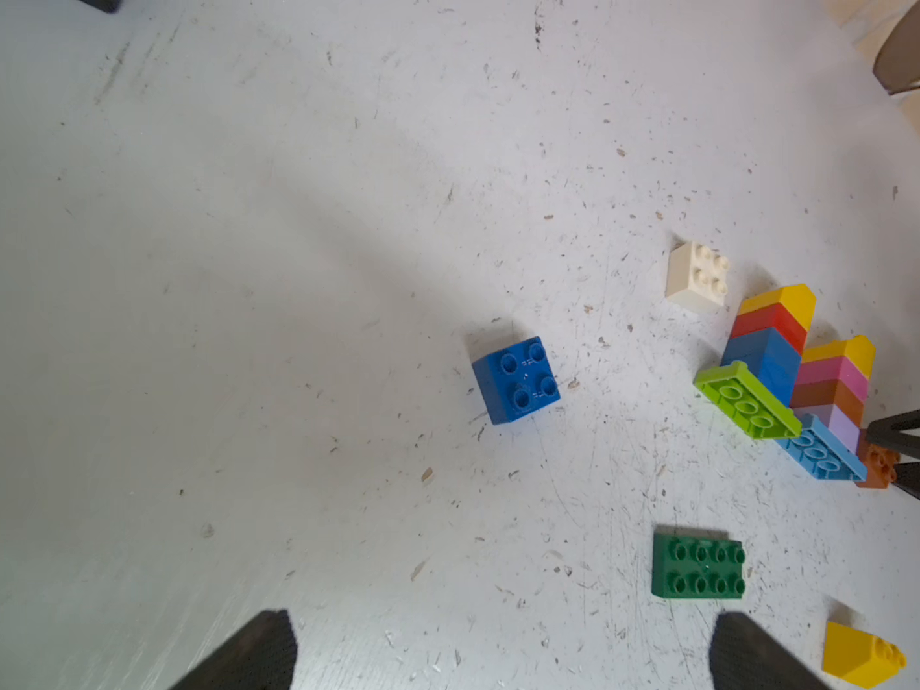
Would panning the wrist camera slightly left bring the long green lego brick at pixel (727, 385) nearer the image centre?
No.
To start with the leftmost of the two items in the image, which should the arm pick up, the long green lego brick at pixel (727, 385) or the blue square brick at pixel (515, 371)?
The blue square brick.
